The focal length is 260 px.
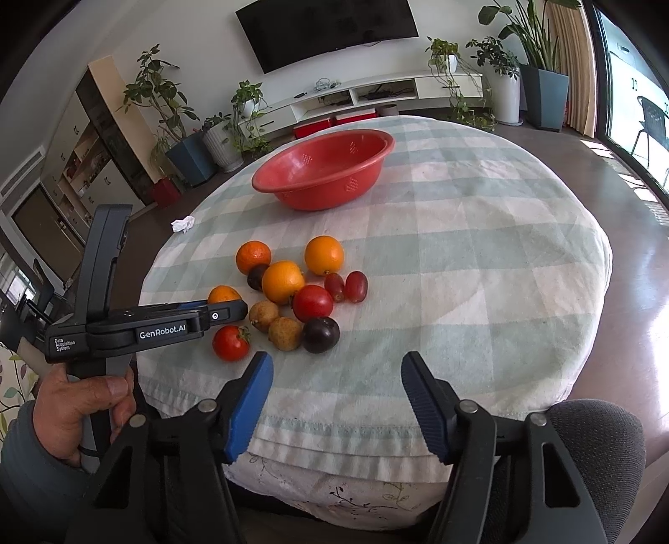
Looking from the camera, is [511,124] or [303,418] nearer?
[303,418]

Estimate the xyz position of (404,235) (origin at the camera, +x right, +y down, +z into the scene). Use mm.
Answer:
(70, -55, 247)

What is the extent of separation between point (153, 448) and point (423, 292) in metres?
0.201

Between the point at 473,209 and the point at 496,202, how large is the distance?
0.111 ft

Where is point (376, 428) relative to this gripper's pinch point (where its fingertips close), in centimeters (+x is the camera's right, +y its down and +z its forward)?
(2.5, 5.0, 1.4)

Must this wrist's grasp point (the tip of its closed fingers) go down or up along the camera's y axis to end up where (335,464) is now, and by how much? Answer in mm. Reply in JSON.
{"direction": "down", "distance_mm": 71}

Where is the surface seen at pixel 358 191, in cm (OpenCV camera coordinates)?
(2.8, -11.8, 28.8)

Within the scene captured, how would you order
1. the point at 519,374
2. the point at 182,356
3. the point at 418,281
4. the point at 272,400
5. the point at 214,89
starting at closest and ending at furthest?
the point at 519,374, the point at 272,400, the point at 418,281, the point at 182,356, the point at 214,89

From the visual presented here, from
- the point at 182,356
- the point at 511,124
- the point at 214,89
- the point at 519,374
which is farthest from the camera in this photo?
the point at 214,89

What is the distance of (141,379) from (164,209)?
9.563ft

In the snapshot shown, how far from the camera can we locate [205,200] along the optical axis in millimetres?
504

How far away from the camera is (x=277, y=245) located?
30.2 centimetres

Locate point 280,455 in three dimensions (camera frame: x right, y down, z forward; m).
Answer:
(-0.037, 0.110, 0.144)

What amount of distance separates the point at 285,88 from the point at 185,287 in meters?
2.311

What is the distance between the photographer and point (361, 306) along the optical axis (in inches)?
8.30

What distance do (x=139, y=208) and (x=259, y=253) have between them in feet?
12.399

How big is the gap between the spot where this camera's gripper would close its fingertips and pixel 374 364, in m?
0.054

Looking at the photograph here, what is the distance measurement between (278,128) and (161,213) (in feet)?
5.304

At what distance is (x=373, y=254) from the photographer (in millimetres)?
244

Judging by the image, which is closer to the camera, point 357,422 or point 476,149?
point 357,422

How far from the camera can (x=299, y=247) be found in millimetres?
286

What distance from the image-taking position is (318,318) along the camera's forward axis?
18.9 cm

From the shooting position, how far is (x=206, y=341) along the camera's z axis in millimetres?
237

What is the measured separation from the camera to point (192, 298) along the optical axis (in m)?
0.291

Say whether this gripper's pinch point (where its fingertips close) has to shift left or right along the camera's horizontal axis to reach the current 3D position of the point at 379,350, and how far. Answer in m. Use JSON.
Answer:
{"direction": "right", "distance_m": 0.031}

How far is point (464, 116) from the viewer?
1373 mm

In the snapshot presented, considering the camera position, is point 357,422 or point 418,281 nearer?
point 357,422
